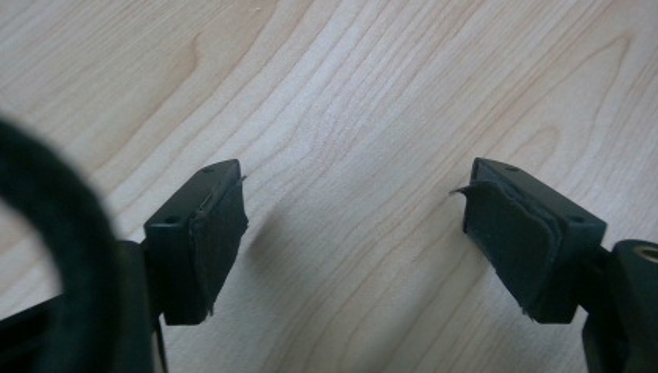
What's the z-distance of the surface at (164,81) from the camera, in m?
~0.142 meters
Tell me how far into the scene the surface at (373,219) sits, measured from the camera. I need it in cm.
~11.4 centimeters
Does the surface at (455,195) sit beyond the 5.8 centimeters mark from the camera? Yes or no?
Yes
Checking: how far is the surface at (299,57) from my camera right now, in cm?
~14.1 centimeters
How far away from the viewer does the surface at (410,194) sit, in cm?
~11.6 centimeters
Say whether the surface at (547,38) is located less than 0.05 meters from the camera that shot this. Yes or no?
No
